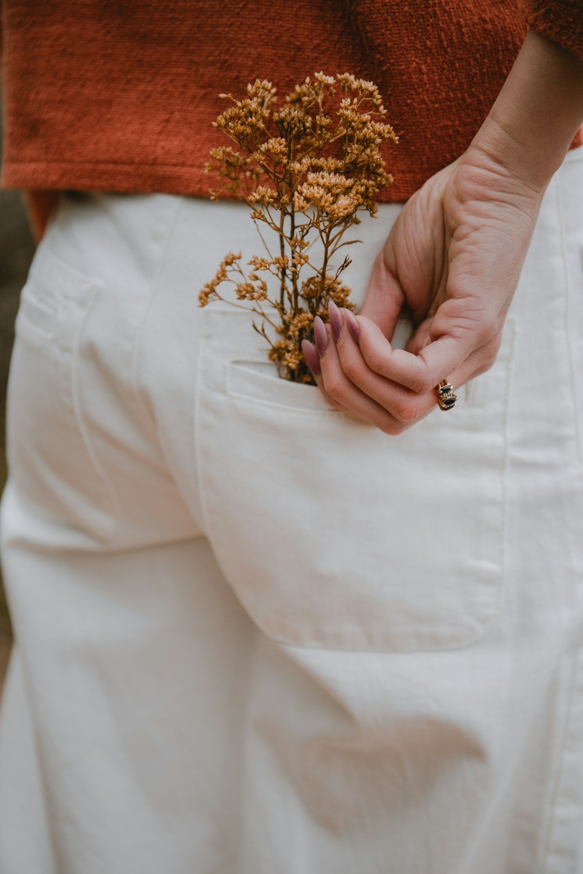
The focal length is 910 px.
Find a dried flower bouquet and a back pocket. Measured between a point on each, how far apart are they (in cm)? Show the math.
Dried flower bouquet: at (299, 201), depth ≈ 39.4 cm
Back pocket: at (350, 504), depth ≈ 45.9 cm
Gap across the image ≈ 13.9 cm
Depth gap = 45.9 - 39.4 = 6.5 cm
Straight-line distance = √(gap across the image² + depth gap²) = √(13.9² + 6.5²) = 15.3 cm
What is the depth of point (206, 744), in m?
0.621
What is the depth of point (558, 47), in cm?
37.8
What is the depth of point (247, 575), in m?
0.492
